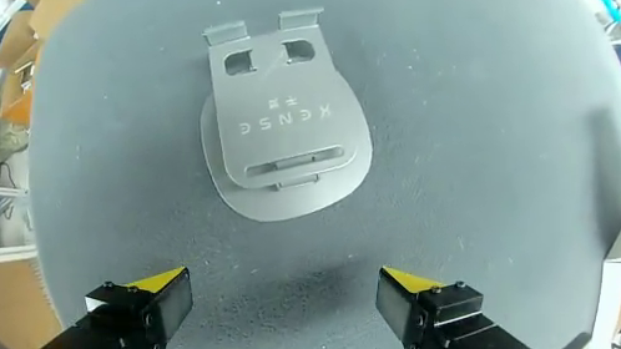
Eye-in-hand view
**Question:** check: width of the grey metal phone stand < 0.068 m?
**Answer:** Nope.

